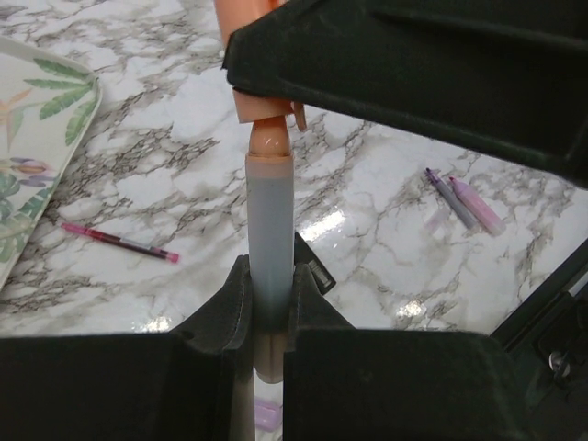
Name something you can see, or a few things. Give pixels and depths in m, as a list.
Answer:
- thin red pen (120, 241): 0.356 m
- light purple cap (267, 414): 0.344 m
- pink pen (477, 205): 0.492 m
- pale grey pen (268, 221): 0.107 m
- orange pen cap (241, 18): 0.093 m

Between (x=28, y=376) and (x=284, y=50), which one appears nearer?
(x=28, y=376)

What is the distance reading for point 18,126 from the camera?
1.215 ft

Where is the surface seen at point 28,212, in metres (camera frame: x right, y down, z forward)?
(-0.260, -0.012, 0.345)

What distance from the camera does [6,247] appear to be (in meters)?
0.330

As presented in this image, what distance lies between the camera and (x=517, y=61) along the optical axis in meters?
0.078

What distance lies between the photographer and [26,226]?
340 millimetres

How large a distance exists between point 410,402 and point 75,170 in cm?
42.8

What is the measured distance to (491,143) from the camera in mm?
81

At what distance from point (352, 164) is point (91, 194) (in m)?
0.307

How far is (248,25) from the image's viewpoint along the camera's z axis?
9.2 cm

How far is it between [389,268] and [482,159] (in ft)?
0.826

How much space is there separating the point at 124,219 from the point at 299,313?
337mm

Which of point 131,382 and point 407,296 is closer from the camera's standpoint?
point 131,382

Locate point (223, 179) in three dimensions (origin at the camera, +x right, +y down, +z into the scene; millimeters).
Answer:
(-84, -52, 417)

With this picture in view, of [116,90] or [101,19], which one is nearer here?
[116,90]

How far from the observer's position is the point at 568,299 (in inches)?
19.31

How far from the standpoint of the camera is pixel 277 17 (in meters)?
0.089
